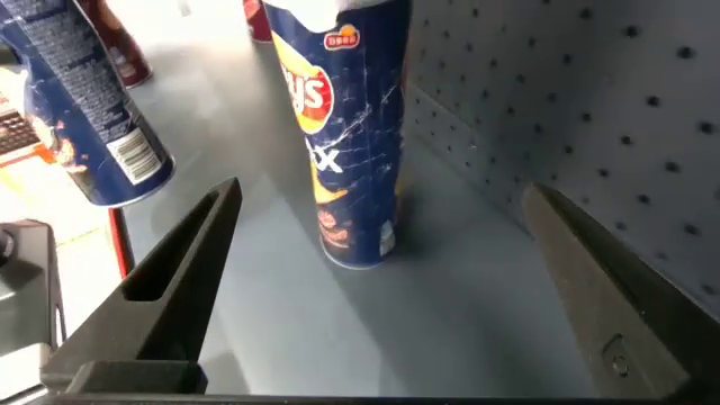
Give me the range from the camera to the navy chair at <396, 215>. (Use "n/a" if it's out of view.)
n/a
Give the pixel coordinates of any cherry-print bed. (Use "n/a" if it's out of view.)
n/a
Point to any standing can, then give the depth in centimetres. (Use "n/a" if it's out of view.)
<349, 146>, 19.3 centimeters
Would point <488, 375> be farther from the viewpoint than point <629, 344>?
yes
